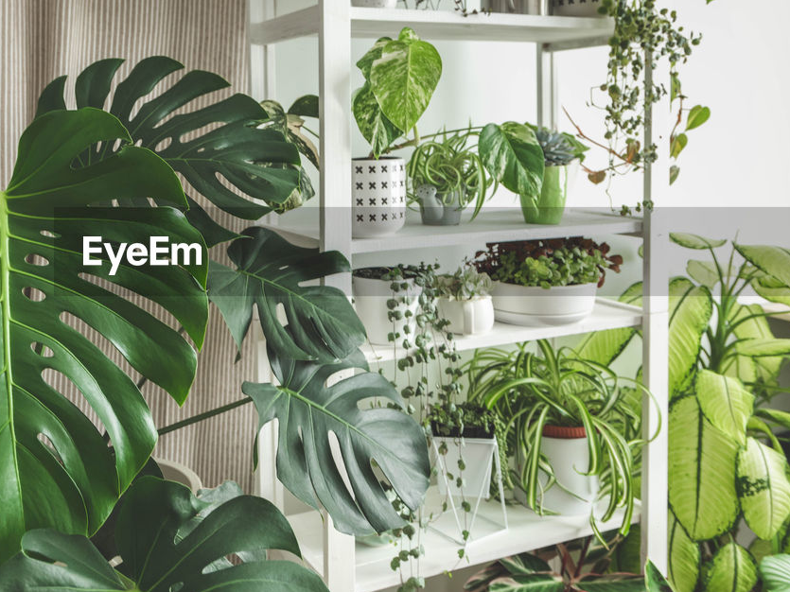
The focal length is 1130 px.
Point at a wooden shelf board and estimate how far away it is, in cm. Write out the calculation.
Location: (465, 232)
Edges: (275, 228), (642, 224)
Span in pixels = sqrt((642 - 275)**2 + (228 - 224)**2) = 367 px
Actual span ~ 61.7 cm
Distance from the camera = focal length * actual span / span in pixels = 1130 * 61.7 / 367 = 190.0 cm
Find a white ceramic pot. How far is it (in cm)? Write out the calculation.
Location: (542, 304)
Edges: (493, 304), (595, 300)
Span in pixels = sqrt((595 - 493)**2 + (304 - 300)**2) = 102 px
Actual span ~ 17.8 cm
Distance from the camera = focal length * actual span / span in pixels = 1130 * 17.8 / 102 = 197.2 cm
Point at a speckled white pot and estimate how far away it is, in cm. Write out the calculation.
Location: (378, 197)
Edges: (377, 235), (381, 158)
Span in pixels = sqrt((381 - 377)**2 + (235 - 158)**2) = 77 px
Actual span ~ 12.3 cm
Distance from the camera = focal length * actual span / span in pixels = 1130 * 12.3 / 77 = 180.5 cm
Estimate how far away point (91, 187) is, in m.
1.33
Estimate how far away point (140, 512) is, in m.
1.40
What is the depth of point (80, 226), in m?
1.34
